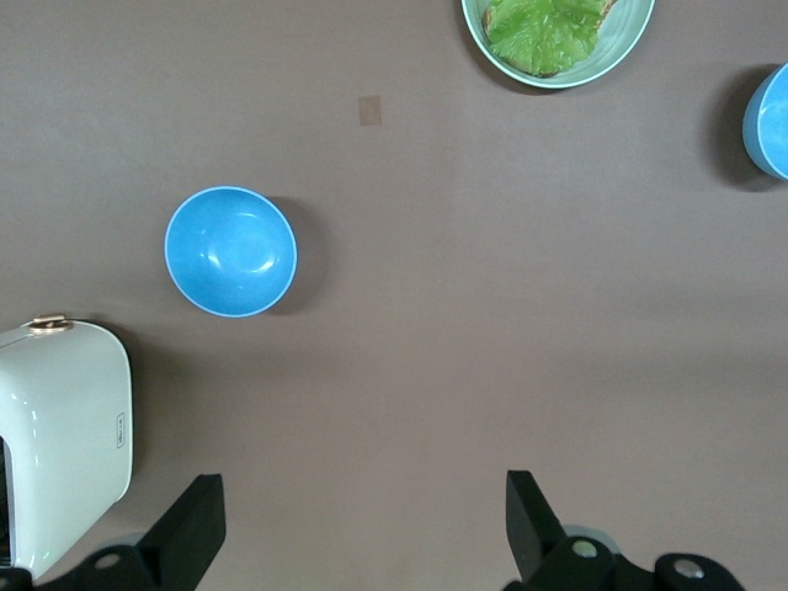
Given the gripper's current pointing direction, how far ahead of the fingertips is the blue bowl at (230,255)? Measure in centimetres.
37.4 centimeters
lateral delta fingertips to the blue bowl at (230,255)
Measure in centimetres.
left: 17.6 centimeters
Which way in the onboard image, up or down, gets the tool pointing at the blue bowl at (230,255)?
up
